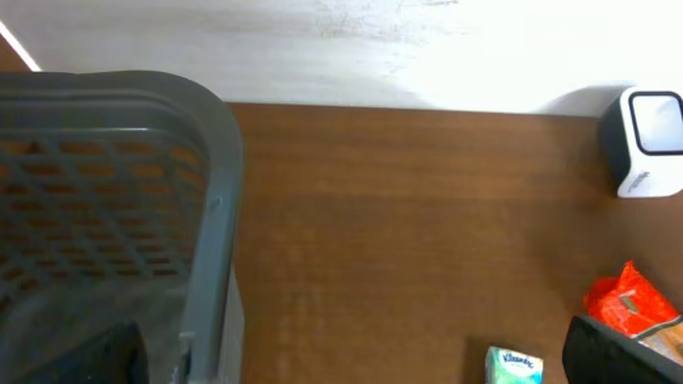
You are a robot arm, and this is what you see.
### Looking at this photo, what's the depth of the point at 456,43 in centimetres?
52.5 centimetres

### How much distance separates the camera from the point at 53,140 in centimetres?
27.1 centimetres

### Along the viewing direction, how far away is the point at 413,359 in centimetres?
44.0 centimetres

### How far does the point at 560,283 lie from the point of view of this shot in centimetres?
48.3 centimetres

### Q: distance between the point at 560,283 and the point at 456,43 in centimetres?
31.5 centimetres

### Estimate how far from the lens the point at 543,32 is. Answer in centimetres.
50.2 centimetres

